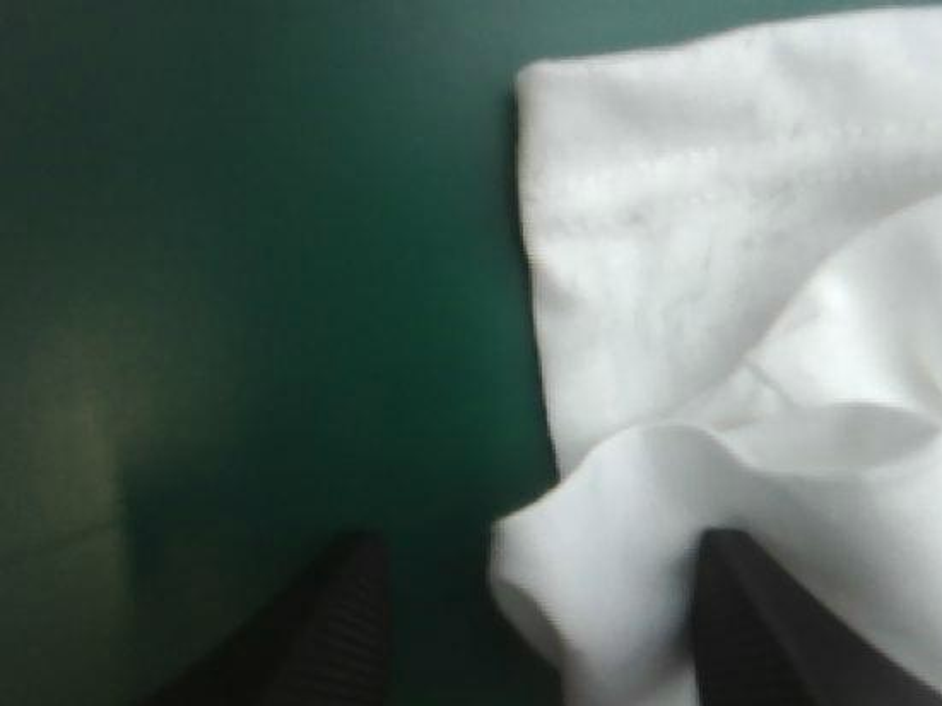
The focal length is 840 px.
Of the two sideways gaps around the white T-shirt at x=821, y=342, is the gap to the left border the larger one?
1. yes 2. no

1.

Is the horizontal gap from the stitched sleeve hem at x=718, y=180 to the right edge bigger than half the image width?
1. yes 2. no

2.

